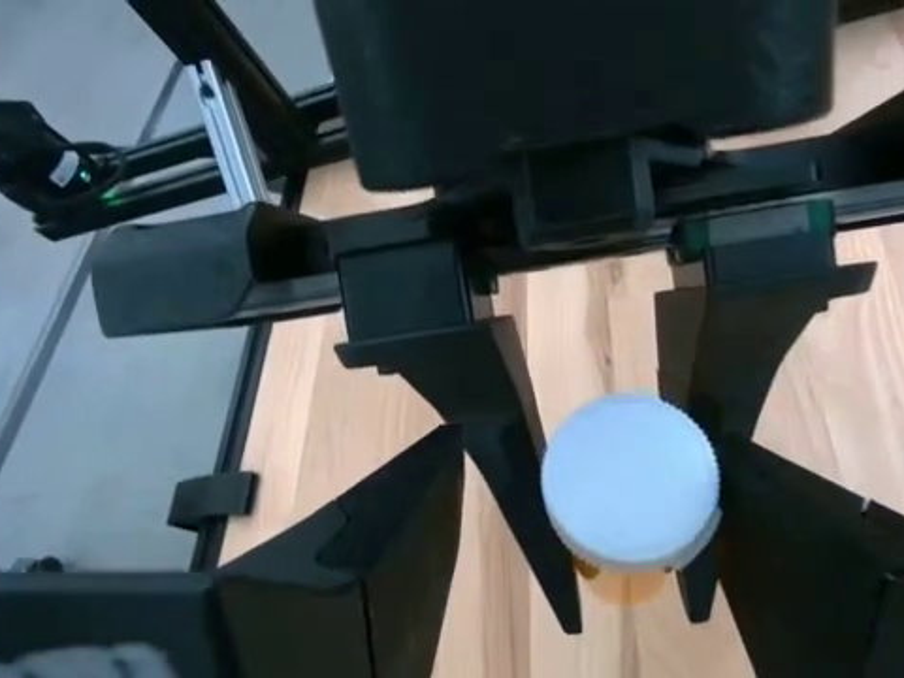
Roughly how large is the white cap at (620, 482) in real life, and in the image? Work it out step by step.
Actual size ≈ 2.5 cm
Edge pixels: (541, 482), (718, 482)
Size in the image = 718 - 541 = 177 px
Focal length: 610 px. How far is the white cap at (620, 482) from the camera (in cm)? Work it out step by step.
Distance = focal length * actual size / size in the image = 610 * 2.5 / 177 = 8.6 cm
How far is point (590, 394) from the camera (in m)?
0.31
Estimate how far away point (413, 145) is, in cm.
6.9
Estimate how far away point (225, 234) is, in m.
0.10
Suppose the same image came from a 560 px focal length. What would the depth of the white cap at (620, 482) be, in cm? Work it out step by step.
Distance = focal length * actual size / size in the image = 560 * 2.5 / 177 = 7.9 cm
